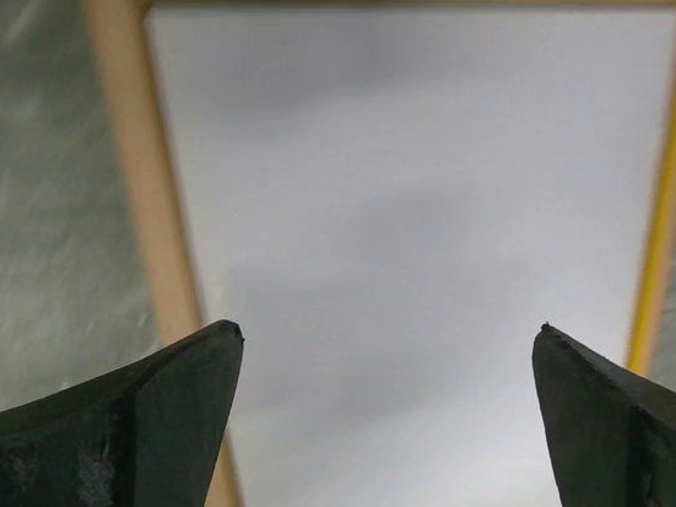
**If I'm looking through this camera, how far away is the surface at (x=15, y=119)?**
22.7 cm.

**If I'm looking through this camera, how far away is the surface at (x=145, y=39)?**
23.0 cm.

**If I'm looking through this camera, how far away is the surface at (x=423, y=221)?**
30.3 cm.

**If I'm looking through this camera, how far away is the surface at (x=79, y=100)?**
23.1 cm.

**If I'm looking through this camera, how far away is the surface at (x=255, y=230)?**
27.3 cm.

